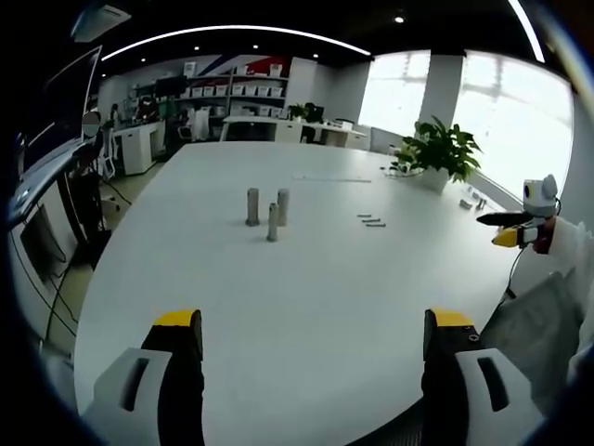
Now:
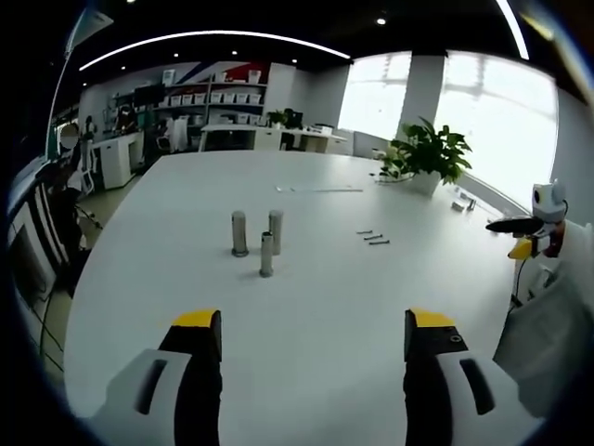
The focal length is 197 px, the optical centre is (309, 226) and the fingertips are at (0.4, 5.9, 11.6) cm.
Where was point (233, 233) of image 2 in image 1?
[248, 207]
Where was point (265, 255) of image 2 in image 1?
[272, 224]
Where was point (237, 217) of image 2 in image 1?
[252, 193]
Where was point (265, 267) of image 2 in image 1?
[272, 234]
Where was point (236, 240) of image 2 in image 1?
[250, 212]
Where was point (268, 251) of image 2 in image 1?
[274, 219]
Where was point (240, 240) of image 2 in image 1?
[254, 212]
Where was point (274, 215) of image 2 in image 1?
[282, 192]
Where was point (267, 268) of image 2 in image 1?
[273, 234]
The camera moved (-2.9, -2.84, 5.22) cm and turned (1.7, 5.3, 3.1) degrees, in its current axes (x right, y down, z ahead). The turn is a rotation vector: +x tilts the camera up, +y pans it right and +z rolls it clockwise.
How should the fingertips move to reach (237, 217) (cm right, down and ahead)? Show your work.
Same point in image 1: (252, 193)
Lens distortion: too large to triangulate
Depth ≈ 24.8 cm
Right of the camera ≈ -9.6 cm
Down from the camera ≈ -1.1 cm
Offset = (right, down, depth) - fingertips = (-9.6, -1.1, 24.8) - (0.4, 5.9, 11.6) = (-10.0, -7.0, 13.2) cm
If I closed now, would that point be between the fingertips? no
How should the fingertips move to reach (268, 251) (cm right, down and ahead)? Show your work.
Same point in image 1: (274, 219)
Lens distortion: small
With the camera's turn undone = (274, 219) rotated by (-1.7, -5.3, -3.1) degrees = (255, 227)
Disparity in y = 227 - 251 = -24 px
Pixels from centre = 227 - 226 = 1 px
Depth = (focal length * move down - pixels from centre * move ahead) / disparity = (197 * (-2.84) - 1 * 5.22) / (-24) = (-559.48 - 5.22) / (-24) = -564.7 / (-24) = 23.5 cm
Right of the camera = (x - centre x) * depth / focal length = (268 - 309) * 23.5 / 197 = -4.9 cm
Down from the camera = (y - centre y) * depth / focal length = (251 - 226) * 23.5 / 197 = 3.0 cm
Offset = (right, down, depth) - fingertips = (-4.9, 3.0, 23.5) - (0.4, 5.9, 11.6) = (-5.3, -2.9, 11.9) cm
If I closed now, would that point be between the fingertips? no
